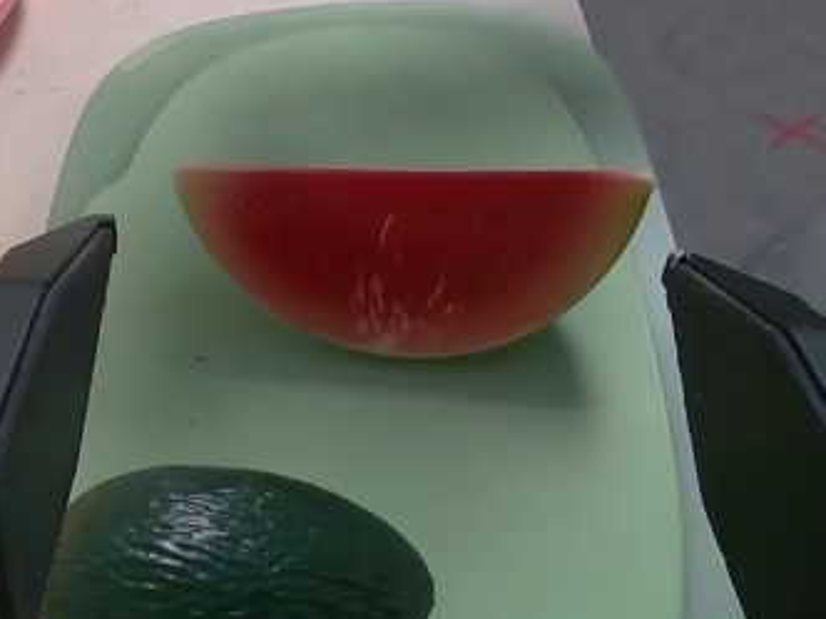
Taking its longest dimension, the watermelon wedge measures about 11 centimetres.
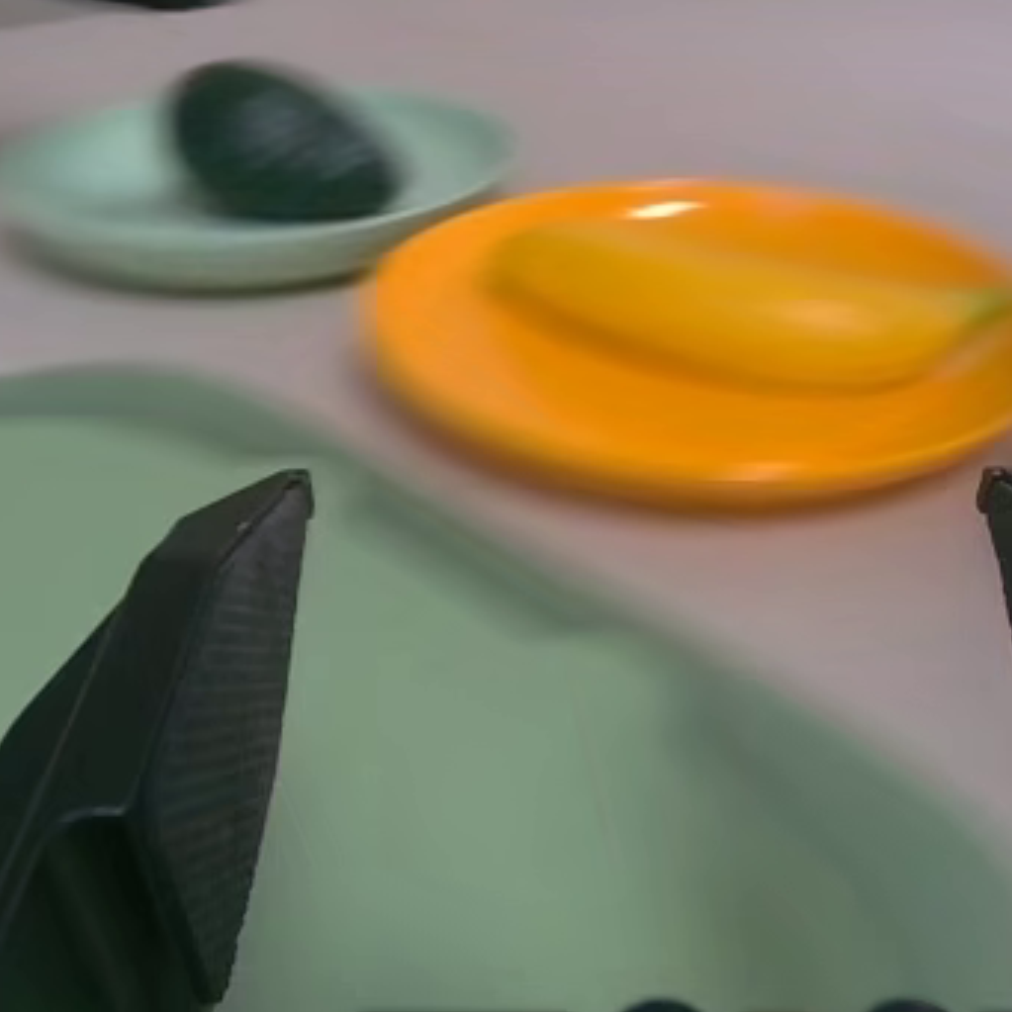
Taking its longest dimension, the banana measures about 14 centimetres.
